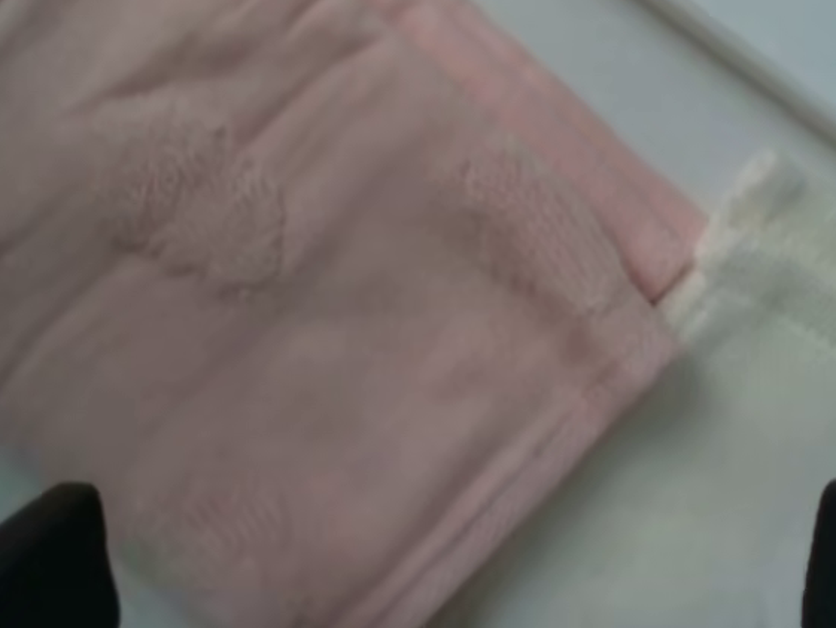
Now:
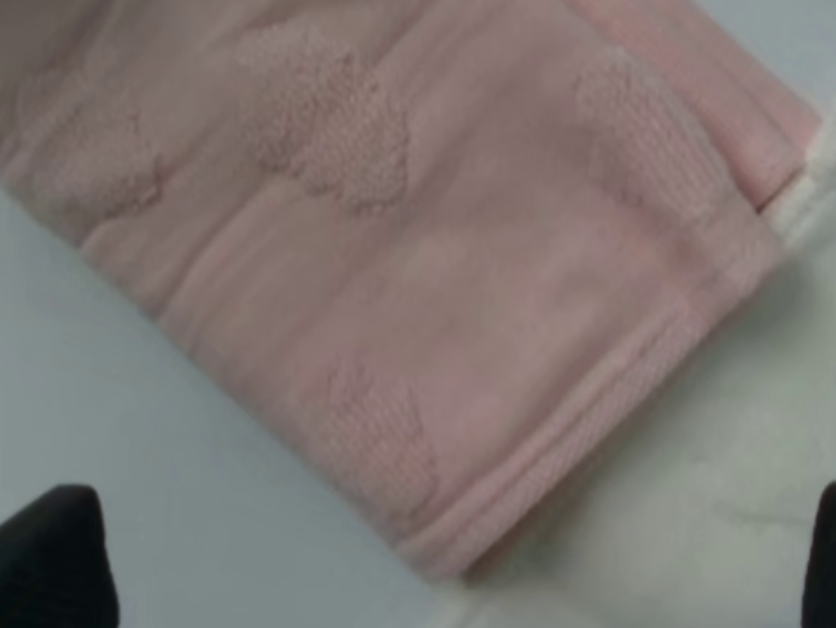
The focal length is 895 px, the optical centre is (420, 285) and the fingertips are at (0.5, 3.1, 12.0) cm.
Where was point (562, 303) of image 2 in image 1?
[450, 400]
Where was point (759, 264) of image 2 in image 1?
[657, 356]
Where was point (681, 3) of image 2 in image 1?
[566, 100]
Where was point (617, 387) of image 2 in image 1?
[511, 489]
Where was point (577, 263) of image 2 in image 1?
[465, 355]
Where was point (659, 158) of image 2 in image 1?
[551, 245]
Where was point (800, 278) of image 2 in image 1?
[695, 374]
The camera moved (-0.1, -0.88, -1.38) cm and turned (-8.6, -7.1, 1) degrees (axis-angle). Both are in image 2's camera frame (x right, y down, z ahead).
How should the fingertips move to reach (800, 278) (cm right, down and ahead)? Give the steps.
Match in image 1: (695, 374)
Lens distortion: small
With the camera's turn undone = (695, 374) rotated by (8.6, 7.1, -1) degrees = (821, 234)
Disparity in y = 234 − 278 = -44 px
Pixels from centre = 234 − 285 = -51 px
Depth = (focal length × move down − pixels from centre × move ahead) ÷ disparity = (895 × (-0.88) − (-51) × (-1.38)) ÷ (-44) = (-787.6 − 70.38) ÷ (-44) = -857.98 ÷ (-44) = 19.5 cm
Right of the camera = (x − centre x) × depth ÷ focal length = (800 − 420) × 19.5 ÷ 895 = 8.3 cm
Down from the camera = (y − centre y) × depth ÷ focal length = (278 − 285) × 19.5 ÷ 895 = -0.2 cm
From the fingertips = (right, down, depth) − fingertips = (8.3, -0.2, 19.5) − (0.5, 3.1, 12.0) = (7.8, -3.3, 7.5) cm
Between the fingers? no
